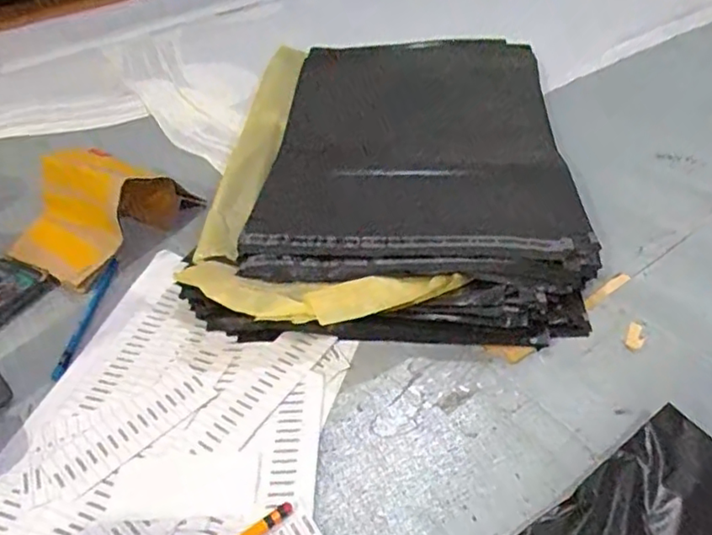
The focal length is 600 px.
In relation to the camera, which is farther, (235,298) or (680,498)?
(235,298)

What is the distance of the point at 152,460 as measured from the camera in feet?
1.360

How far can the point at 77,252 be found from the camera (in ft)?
1.897

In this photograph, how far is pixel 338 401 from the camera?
43.8 cm

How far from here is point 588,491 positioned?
0.363 meters

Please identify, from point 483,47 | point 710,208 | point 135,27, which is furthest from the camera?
point 135,27

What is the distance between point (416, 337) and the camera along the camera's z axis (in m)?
0.467

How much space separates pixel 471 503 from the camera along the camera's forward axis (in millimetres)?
373

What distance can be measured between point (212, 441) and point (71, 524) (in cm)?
9.7

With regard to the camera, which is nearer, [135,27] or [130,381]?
[130,381]

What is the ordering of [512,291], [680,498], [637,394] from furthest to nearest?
[512,291]
[637,394]
[680,498]

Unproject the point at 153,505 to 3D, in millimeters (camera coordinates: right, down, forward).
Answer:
(-129, 151, 386)

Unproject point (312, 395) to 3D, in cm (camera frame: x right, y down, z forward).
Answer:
(-3.2, 9.4, 44.4)

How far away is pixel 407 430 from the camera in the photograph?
414 millimetres

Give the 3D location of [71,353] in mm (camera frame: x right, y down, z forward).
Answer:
(-234, 70, 499)

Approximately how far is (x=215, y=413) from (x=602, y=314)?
0.308m

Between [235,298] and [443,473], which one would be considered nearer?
[443,473]

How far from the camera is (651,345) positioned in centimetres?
45.3

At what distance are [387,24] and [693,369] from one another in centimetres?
117.1

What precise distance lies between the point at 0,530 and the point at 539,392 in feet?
1.203

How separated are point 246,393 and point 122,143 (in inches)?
22.47

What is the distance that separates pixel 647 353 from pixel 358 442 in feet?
0.740

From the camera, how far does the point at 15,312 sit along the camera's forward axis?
54.1cm
